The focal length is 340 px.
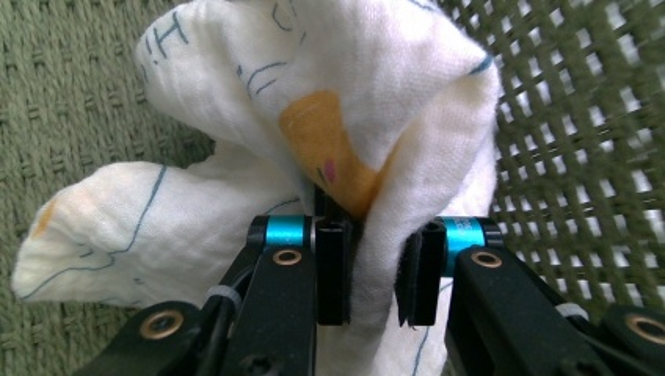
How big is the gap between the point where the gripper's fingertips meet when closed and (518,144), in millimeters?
87

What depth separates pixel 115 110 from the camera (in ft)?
0.495

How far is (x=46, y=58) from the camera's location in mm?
147

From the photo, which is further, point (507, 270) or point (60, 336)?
point (60, 336)

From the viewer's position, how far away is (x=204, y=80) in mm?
93

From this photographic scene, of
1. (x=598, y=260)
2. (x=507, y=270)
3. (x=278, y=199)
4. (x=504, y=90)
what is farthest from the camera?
(x=504, y=90)

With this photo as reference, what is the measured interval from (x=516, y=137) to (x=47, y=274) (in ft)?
0.587

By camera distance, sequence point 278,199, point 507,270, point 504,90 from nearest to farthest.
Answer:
1. point 507,270
2. point 278,199
3. point 504,90

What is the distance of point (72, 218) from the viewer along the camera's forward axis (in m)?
0.092

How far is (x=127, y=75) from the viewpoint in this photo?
0.154 meters

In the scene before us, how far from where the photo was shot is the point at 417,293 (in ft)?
0.266

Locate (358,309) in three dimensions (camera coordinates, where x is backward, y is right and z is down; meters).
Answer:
(-0.087, 0.007, 0.031)

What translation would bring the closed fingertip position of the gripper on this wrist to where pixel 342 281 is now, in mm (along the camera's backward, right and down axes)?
(33, -7, 14)

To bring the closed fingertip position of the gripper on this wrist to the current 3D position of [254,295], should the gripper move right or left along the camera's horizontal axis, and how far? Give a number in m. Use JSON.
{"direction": "left", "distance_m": 0.023}

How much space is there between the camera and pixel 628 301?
123 mm

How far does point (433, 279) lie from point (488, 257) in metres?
0.014

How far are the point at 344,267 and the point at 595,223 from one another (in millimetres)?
107

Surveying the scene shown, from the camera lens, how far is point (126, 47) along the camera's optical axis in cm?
15.6

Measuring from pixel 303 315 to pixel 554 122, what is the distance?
0.424 feet

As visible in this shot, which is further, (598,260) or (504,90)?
(504,90)

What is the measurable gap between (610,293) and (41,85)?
24.5 centimetres

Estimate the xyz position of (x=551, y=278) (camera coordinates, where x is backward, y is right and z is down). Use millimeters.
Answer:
(-151, 98, 40)

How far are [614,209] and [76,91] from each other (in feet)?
0.718

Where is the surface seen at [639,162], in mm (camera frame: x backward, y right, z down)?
(-110, 100, -8)

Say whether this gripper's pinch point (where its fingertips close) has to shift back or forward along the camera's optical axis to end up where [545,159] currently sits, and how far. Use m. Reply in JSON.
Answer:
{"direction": "forward", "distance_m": 0.027}

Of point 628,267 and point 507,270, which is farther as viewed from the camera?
point 628,267

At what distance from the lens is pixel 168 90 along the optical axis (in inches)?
3.75
